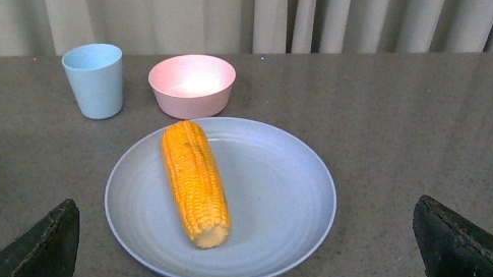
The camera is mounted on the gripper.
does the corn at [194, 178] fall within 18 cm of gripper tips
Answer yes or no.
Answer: no
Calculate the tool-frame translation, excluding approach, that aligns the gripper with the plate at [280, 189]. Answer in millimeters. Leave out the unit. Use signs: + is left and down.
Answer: -62, 204
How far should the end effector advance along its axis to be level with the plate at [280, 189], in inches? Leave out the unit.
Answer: 9.8
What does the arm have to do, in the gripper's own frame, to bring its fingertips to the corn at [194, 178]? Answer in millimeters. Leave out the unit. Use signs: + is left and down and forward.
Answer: 24, 165, 219
